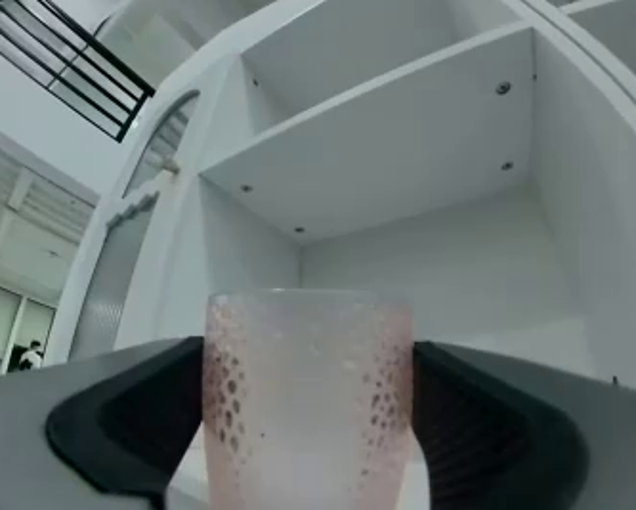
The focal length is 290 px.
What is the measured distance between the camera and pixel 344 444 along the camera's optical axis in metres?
0.073

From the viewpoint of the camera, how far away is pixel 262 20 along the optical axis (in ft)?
4.377

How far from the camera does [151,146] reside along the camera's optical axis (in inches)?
19.13

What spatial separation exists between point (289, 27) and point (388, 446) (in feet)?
1.895

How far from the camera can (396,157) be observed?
0.312m

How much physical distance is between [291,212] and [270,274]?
0.312 ft

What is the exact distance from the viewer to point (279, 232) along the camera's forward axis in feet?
1.520

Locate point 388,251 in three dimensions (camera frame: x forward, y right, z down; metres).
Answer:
(0.429, 0.105, -0.005)

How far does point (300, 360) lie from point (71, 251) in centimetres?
402.3

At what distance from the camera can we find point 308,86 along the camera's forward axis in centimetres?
53.4

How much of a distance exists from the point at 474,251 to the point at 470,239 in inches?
0.68

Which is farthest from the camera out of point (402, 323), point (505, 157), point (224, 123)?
point (224, 123)

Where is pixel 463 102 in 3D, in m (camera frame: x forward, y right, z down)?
(0.239, 0.142, -0.142)

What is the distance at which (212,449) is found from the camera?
3.09 inches

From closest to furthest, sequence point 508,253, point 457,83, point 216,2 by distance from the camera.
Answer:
point 457,83 → point 508,253 → point 216,2

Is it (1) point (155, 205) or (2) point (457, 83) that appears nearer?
(2) point (457, 83)

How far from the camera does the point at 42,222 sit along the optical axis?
7.028ft

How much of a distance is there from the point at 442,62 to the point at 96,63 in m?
2.961

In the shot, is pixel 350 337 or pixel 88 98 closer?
pixel 350 337

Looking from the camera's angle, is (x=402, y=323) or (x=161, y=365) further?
(x=402, y=323)

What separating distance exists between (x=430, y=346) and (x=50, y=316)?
7.527 m

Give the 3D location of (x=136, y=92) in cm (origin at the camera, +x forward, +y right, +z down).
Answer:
(210.5, -168.3, -146.1)

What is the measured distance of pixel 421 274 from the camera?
39.2 cm
